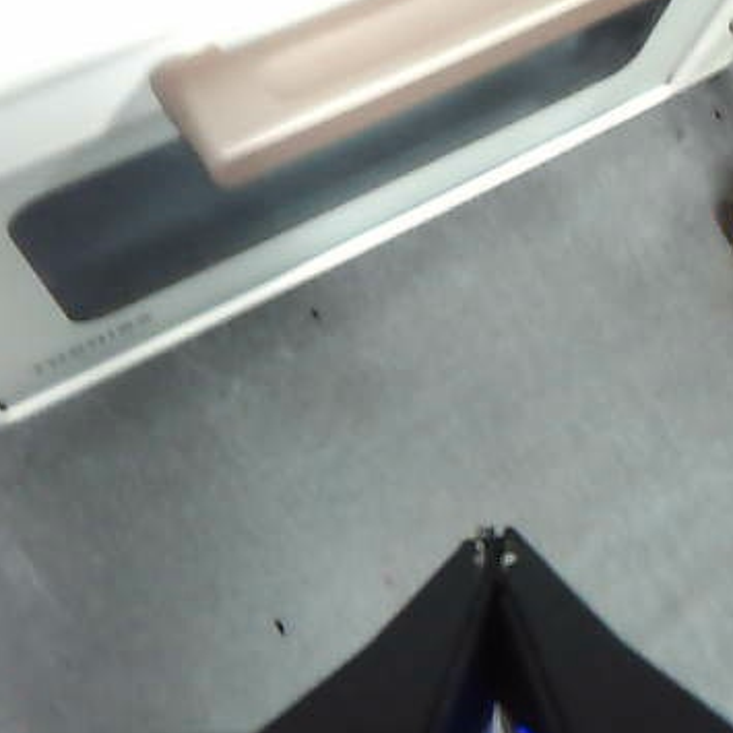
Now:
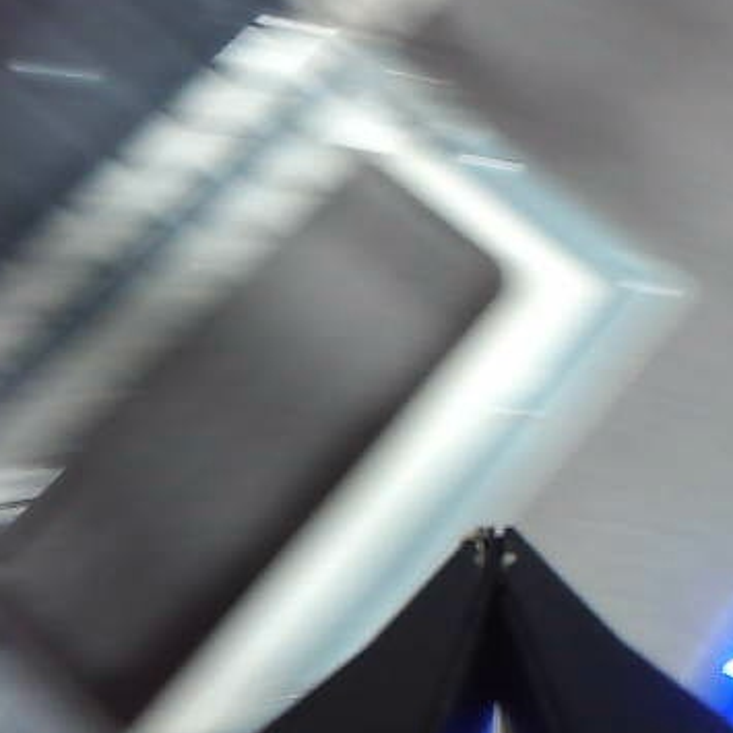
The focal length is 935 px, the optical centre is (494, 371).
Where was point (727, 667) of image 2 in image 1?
out of view
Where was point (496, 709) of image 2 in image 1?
on the gripper
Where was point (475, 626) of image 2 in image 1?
on the gripper
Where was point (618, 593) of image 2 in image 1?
out of view
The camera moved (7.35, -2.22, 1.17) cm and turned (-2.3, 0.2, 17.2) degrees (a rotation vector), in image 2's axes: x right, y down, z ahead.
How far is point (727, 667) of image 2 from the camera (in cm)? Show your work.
In image 1: out of view, so can't triangulate
Depth ~ 36.6 cm
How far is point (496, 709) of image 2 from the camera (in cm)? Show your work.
In image 1: it moves with the camera, so can't triangulate
Depth ~ 11.9 cm
